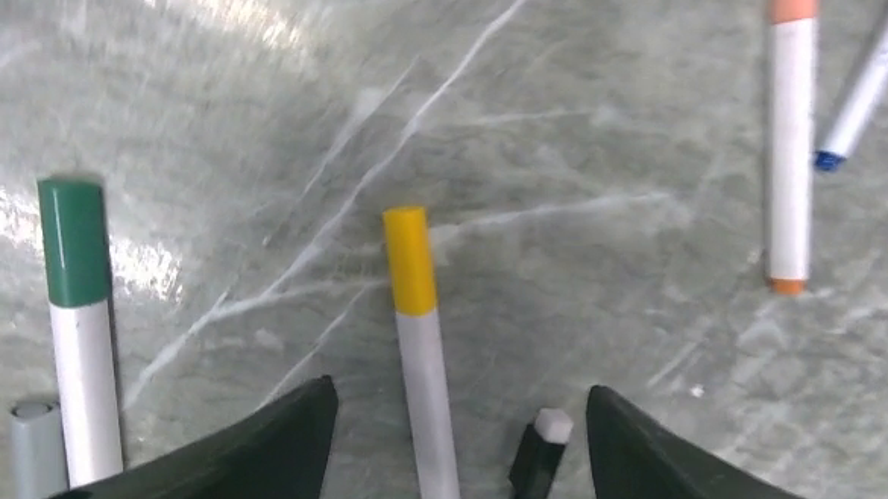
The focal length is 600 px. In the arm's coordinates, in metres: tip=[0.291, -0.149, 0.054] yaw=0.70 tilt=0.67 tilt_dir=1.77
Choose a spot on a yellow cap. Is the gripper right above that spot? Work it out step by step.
Yellow cap: at (407, 261)
Where the gripper would land: (422, 347)
Gap right in the image ≈ -0.005 m
Gap up in the image ≈ 0.028 m
Image right, in the arm's axes = (cos(yaw), sin(yaw)) = (cos(0.70), sin(0.70)) = (0.765, 0.644)
Image up, in the arm's axes = (-sin(yaw), cos(yaw)) = (-0.644, 0.765)
Move = gap right × image right + gap up × image up = -0.005 × (0.765, 0.644) + 0.028 × (-0.644, 0.765) = (-0.022, 0.018) m
Target = tip + move = (0.291, -0.149) + (-0.022, 0.018) = (0.269, -0.131) m
Distance to move = √((-0.022)² + 0.018²) = 0.028 m
Lined up (within 0.02 m)? 0.028 ≥ 0.02, so no
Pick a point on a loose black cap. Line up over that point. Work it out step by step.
Loose black cap: at (538, 463)
Where the gripper would land: (422, 347)
Gap right in the image ≈ 0.038 m
Gap up in the image ≈ -0.045 m
Image right, in the arm's axes = (cos(yaw), sin(yaw)) = (cos(0.70), sin(0.70)) = (0.765, 0.644)
Image up, in the arm's axes = (-sin(yaw), cos(yaw)) = (-0.644, 0.765)
Move = gap right × image right + gap up × image up = 0.038 × (0.765, 0.644) + (-0.045) × (-0.644, 0.765) = (0.058, -0.010) m
Target = tip + move = (0.291, -0.149) + (0.058, -0.010) = (0.349, -0.159) m
Distance to move = √(0.058² + (-0.010)²) = 0.059 m
Lined up to begin with (within 0.02 m)? 0.059 ≥ 0.02, so no
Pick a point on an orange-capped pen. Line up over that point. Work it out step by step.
Orange-capped pen: at (790, 109)
Where the gripper would land: (422, 347)
Gap right in the image ≈ 0.124 m
Gap up in the image ≈ 0.072 m
Image right, in the arm's axes = (cos(yaw), sin(yaw)) = (cos(0.70), sin(0.70)) = (0.765, 0.644)
Image up, in the arm's axes = (-sin(yaw), cos(yaw)) = (-0.644, 0.765)
Move = gap right × image right + gap up × image up = 0.124 × (0.765, 0.644) + 0.072 × (-0.644, 0.765) = (0.048, 0.135) m
Target = tip + move = (0.291, -0.149) + (0.048, 0.135) = (0.339, -0.014) m
Distance to move = √(0.048² + 0.135²) = 0.143 m
Lined up to begin with (within 0.02 m)? 0.143 ≥ 0.02, so no
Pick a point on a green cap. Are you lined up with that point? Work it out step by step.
Green cap: at (72, 238)
Where the gripper would land: (422, 347)
Gap right in the image ≈ -0.087 m
Gap up in the image ≈ 0.039 m
Image right, in the arm's axes = (cos(yaw), sin(yaw)) = (cos(0.70), sin(0.70)) = (0.765, 0.644)
Image up, in the arm's axes = (-sin(yaw), cos(yaw)) = (-0.644, 0.765)
Move = gap right × image right + gap up × image up = -0.087 × (0.765, 0.644) + 0.039 × (-0.644, 0.765) = (-0.092, -0.026) m
Target = tip + move = (0.291, -0.149) + (-0.092, -0.026) = (0.199, -0.175) m
Distance to move = √((-0.092)² + (-0.026)²) = 0.096 m
Lined up (within 0.02 m)? 0.096 ≥ 0.02, so no
